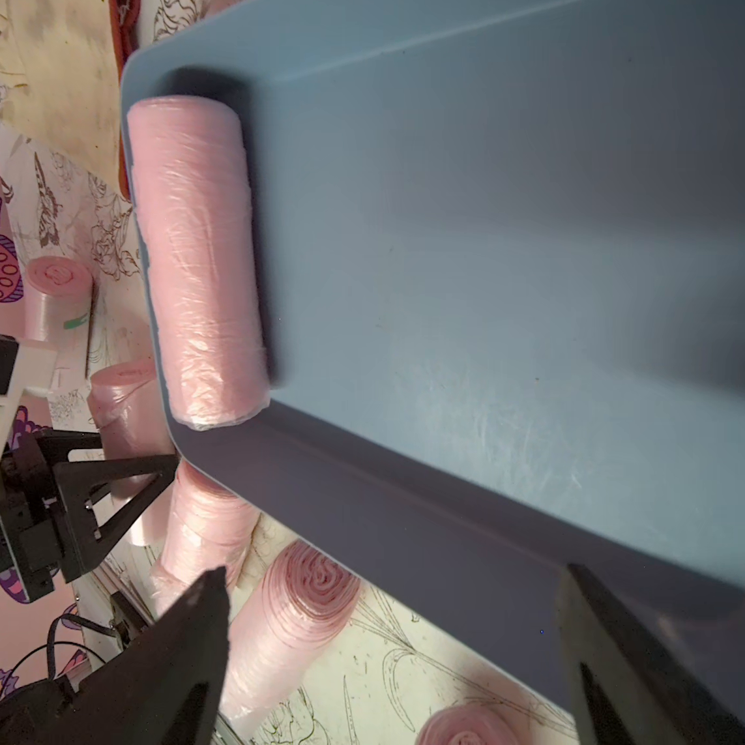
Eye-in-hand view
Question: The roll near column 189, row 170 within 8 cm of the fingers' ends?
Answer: No.

